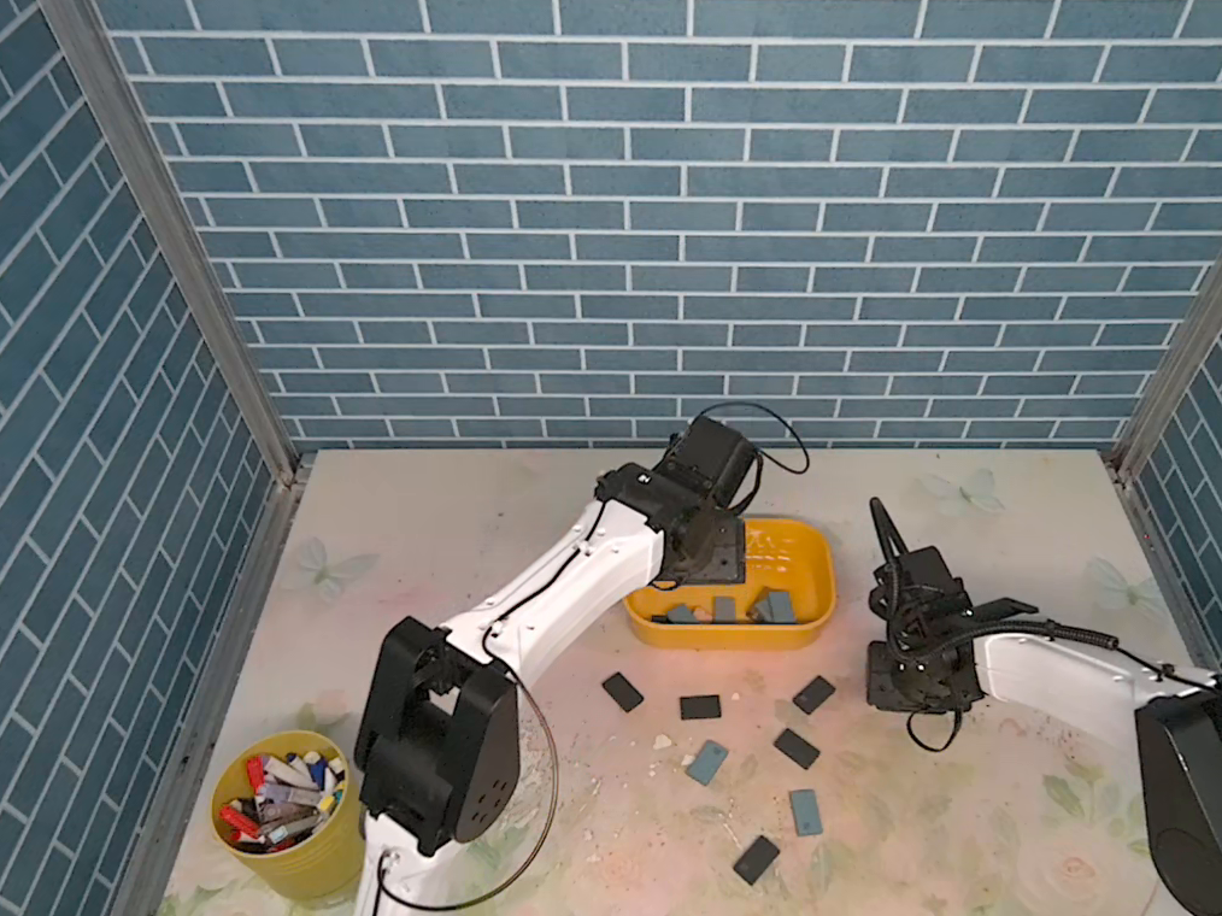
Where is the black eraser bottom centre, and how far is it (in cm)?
(750, 865), 87.4 cm
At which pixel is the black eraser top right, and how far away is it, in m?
(818, 691), 1.000 m
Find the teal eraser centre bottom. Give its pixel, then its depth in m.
(808, 821), 0.901 m
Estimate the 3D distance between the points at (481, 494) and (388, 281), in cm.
29.5
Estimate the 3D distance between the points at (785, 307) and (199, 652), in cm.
82.0
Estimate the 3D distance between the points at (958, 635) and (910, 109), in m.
0.548
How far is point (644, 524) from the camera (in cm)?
65.7
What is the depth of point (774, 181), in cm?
95.4
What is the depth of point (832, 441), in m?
1.260
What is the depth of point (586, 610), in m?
0.618
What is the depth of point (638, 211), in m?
0.984
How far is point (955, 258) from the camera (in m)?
1.030
